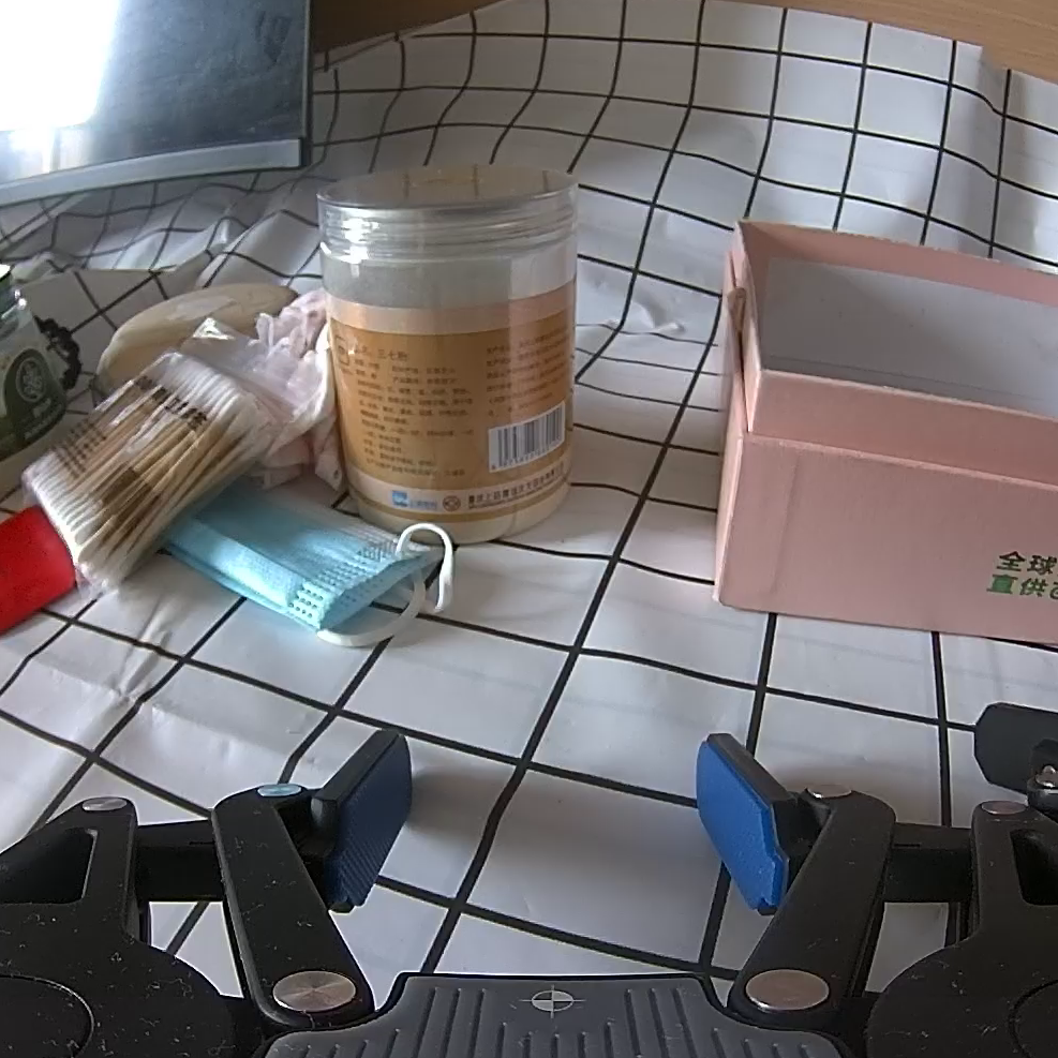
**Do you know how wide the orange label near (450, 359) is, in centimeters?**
6.7cm

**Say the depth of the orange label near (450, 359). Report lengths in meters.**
0.204m

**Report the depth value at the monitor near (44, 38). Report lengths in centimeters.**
35.6cm

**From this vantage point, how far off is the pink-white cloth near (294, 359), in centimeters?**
24.5cm

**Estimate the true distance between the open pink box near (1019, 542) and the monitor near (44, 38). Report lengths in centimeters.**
59.3cm

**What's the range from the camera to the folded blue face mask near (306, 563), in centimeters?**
21.2cm

